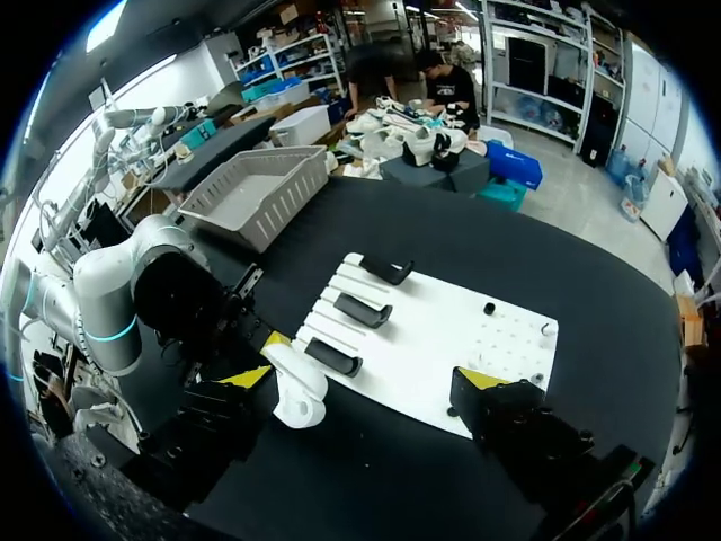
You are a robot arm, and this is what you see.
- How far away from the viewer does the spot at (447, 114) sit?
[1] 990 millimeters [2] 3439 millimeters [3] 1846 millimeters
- [1]
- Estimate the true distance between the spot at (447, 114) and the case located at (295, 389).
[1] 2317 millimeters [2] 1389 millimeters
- [2]
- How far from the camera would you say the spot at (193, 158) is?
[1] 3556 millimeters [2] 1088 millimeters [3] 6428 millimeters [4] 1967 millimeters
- [2]
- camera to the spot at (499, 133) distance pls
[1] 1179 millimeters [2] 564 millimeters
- [1]
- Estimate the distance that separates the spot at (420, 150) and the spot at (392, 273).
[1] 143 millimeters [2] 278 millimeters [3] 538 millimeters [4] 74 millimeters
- [3]
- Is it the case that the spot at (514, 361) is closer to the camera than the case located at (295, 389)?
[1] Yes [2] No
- [2]
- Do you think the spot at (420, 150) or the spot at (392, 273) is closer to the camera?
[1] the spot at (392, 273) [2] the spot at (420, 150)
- [1]
